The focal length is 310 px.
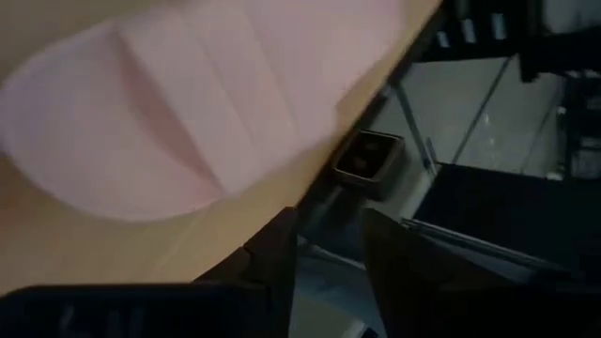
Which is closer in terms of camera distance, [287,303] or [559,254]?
[287,303]

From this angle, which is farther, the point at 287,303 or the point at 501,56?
the point at 501,56

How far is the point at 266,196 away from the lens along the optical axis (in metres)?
0.223

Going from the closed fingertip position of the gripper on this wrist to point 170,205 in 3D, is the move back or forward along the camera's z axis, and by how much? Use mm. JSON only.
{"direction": "forward", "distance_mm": 69}

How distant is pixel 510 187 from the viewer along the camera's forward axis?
187.3 cm

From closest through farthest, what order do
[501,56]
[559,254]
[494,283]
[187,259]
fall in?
1. [494,283]
2. [187,259]
3. [501,56]
4. [559,254]

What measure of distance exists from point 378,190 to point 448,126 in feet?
7.806

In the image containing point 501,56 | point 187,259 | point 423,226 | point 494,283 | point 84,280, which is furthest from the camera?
point 423,226

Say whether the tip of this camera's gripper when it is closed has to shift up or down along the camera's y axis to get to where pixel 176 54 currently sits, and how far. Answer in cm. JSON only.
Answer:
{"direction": "up", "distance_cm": 8.2}

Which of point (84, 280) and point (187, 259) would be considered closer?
point (84, 280)

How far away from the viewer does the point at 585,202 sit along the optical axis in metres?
1.598

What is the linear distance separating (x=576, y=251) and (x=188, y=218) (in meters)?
1.964

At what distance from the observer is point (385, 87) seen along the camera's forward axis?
29.3 cm

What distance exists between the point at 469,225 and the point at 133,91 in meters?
2.084

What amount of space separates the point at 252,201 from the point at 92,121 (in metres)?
0.106

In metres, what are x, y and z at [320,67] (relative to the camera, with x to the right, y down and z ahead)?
(0.014, -0.080, 0.231)

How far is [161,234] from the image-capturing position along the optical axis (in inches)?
7.04

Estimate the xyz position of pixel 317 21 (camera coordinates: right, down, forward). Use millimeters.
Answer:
(11, -111, 222)

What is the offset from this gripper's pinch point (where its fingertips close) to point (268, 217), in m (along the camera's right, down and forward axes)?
(-0.036, 0.015, 0.118)

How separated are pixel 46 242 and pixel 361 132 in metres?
0.212

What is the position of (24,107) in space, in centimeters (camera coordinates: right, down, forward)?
(-12.0, -2.8, 13.0)

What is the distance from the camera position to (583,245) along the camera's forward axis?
1.486 m

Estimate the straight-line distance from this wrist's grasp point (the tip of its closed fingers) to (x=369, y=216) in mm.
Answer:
17

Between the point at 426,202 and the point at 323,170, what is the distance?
2110 mm

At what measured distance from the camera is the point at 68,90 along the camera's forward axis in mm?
138

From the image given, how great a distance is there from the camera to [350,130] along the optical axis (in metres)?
0.269

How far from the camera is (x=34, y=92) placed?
5.16 inches
